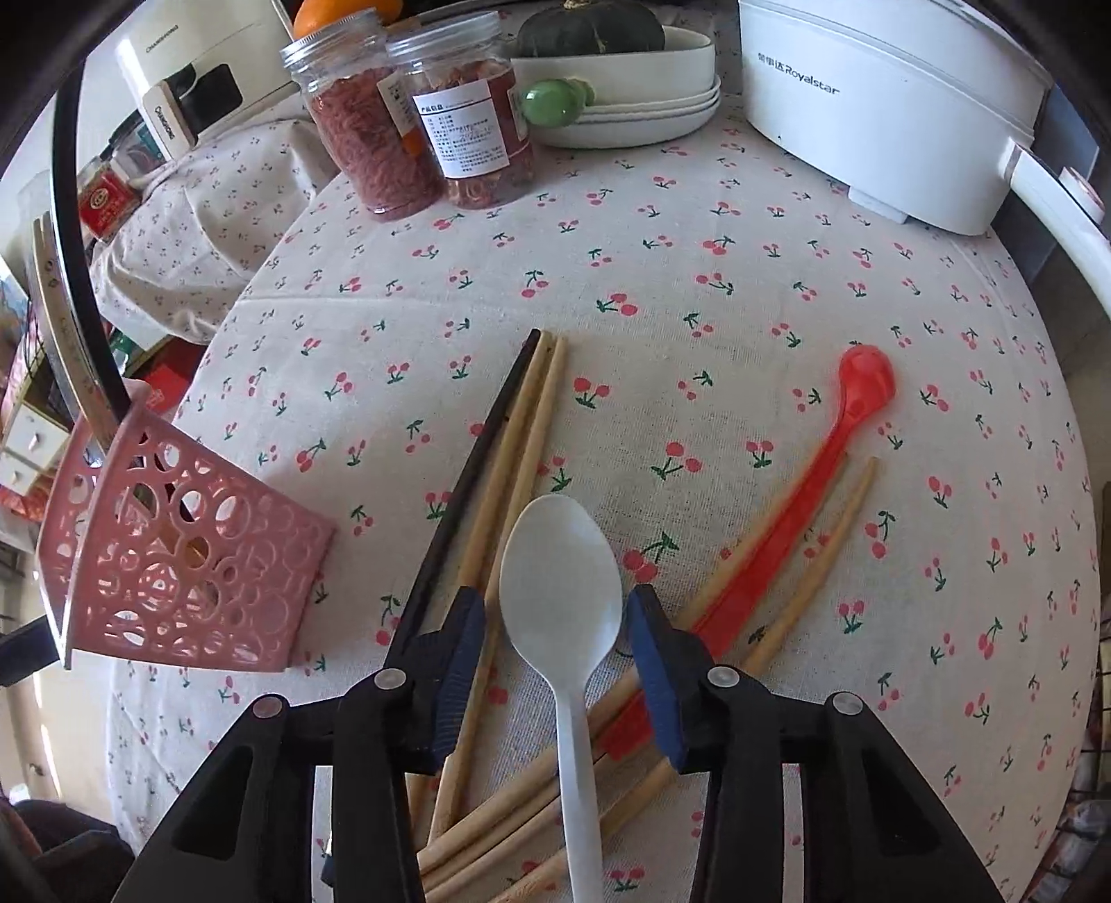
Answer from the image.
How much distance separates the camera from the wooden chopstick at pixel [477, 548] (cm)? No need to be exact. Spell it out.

Fourteen centimetres.

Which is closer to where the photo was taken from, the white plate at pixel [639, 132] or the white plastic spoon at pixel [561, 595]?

The white plastic spoon.

